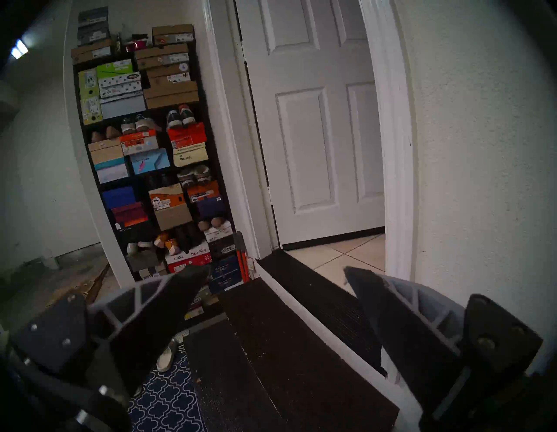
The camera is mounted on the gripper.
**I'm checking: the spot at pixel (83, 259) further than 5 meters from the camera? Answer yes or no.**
no

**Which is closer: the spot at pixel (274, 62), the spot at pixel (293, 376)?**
the spot at pixel (293, 376)

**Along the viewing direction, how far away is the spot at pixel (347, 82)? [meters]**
0.947 meters

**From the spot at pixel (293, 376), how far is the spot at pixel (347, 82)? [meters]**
1.245 meters

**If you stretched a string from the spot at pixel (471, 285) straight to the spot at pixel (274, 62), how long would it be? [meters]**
1.094 meters

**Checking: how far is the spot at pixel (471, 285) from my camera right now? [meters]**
0.269 meters

